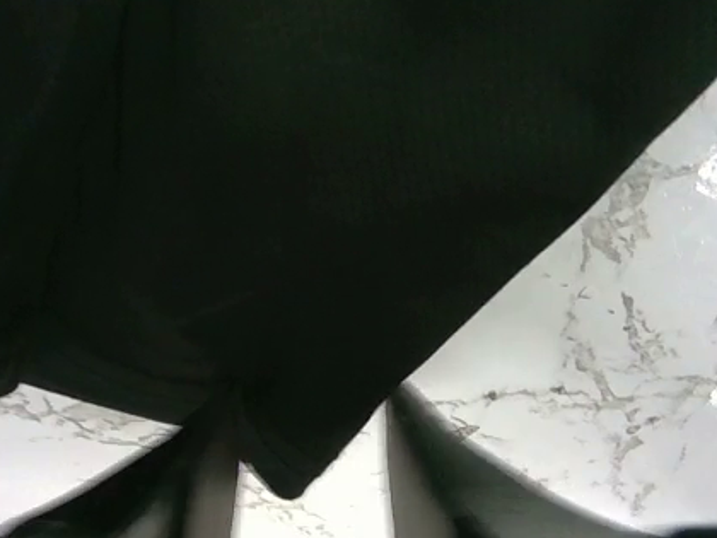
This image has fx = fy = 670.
The spot at pixel [355, 236] — depth? Use cm. Answer in JSON.
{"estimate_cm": 11.3}
I'd like the distance from the camera to the spot at pixel [7, 228]. Use cm. Answer in JSON.
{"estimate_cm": 9.5}
Is the spot at pixel [9, 168] less than 4 cm out from the lens? Answer in JSON.
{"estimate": false}
Could you check which is nearer to the camera, the spot at pixel [333, 43] or the spot at pixel [641, 354]? Answer in JSON.
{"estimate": "spot at pixel [333, 43]"}
Depth check: which is nearer the camera, the spot at pixel [635, 337] or the spot at pixel [52, 311]? Answer in JSON.
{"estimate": "spot at pixel [52, 311]"}
Distance of the spot at pixel [333, 43] relative to the spot at pixel [641, 354]? Use cm. Answer in JSON.
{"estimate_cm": 10.3}
What is the direct line distance between the spot at pixel [7, 228] and the spot at pixel [52, 311]? Use cm. Answer in JSON.
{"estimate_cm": 2.8}
